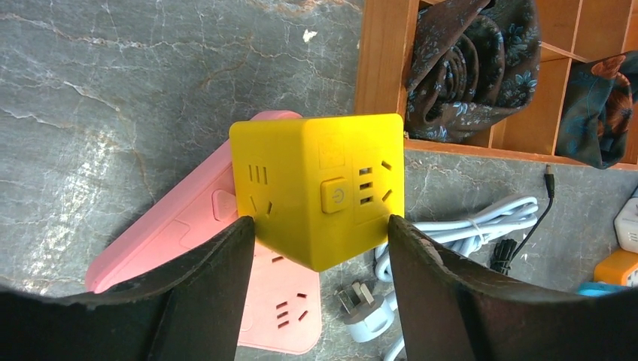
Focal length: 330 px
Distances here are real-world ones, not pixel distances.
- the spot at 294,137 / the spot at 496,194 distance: 28 centimeters
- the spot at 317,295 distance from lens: 20 centimeters
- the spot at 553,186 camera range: 35 centimeters
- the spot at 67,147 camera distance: 16 centimeters
